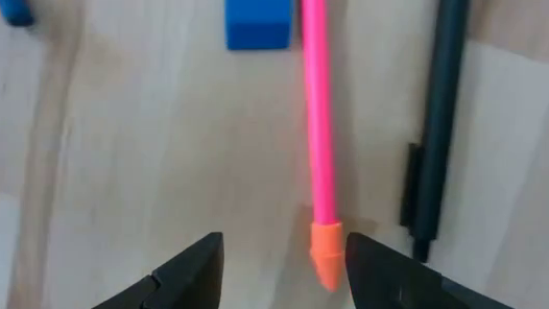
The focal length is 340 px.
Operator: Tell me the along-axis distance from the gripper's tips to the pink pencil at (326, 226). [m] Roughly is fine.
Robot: 0.01 m
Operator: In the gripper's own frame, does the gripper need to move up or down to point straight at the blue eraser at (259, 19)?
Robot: Up
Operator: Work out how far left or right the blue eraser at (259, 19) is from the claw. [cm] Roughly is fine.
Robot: 1 cm to the left
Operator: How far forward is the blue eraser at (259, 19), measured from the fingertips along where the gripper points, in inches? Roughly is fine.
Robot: 1 in
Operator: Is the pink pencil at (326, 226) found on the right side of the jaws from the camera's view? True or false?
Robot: True
